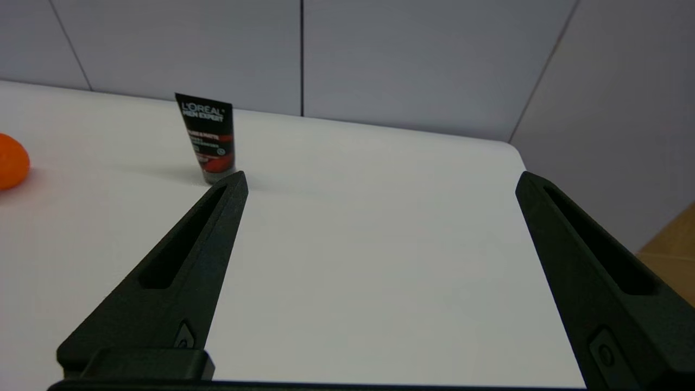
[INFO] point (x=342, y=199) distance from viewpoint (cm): 50.3
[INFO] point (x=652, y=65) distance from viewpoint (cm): 53.7
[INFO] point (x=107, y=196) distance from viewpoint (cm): 46.7
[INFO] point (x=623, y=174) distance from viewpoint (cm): 70.3
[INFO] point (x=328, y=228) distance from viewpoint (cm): 46.1
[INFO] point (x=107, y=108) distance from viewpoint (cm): 61.7
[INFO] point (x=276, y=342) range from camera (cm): 34.5
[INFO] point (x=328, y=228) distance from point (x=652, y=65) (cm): 55.8
